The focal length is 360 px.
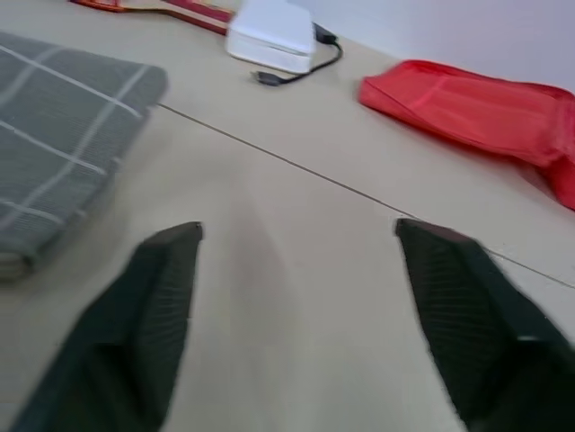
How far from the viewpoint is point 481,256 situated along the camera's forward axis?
70mm

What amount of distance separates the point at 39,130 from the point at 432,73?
47.0 cm

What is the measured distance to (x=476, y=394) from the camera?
0.213ft

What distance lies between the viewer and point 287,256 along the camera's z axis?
18.3 centimetres

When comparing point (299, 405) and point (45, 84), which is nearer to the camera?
point (299, 405)

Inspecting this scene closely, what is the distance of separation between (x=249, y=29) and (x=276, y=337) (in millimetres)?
327

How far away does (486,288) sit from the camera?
6.3 centimetres

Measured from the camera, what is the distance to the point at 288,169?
24.0 centimetres

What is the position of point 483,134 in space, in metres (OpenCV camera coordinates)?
(0.201, -0.082, 0.349)

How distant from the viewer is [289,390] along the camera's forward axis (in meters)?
0.12

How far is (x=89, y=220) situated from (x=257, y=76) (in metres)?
0.24

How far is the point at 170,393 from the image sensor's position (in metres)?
0.07

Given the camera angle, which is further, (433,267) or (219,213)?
(219,213)

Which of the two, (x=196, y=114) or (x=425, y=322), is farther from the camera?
(x=196, y=114)

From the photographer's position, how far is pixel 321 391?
126 millimetres

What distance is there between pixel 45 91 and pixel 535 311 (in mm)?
209

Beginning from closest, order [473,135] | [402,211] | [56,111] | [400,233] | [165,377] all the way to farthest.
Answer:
[165,377], [400,233], [56,111], [402,211], [473,135]

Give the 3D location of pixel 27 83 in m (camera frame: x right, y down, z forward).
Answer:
(-0.124, -0.065, 0.169)

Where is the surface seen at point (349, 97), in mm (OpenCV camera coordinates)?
(70, -126, 372)

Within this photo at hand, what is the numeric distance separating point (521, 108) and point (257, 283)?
364mm

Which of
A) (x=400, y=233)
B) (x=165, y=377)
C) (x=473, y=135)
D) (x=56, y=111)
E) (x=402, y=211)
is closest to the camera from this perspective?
(x=165, y=377)

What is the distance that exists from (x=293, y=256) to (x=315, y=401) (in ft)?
0.25

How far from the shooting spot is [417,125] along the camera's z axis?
1.150ft
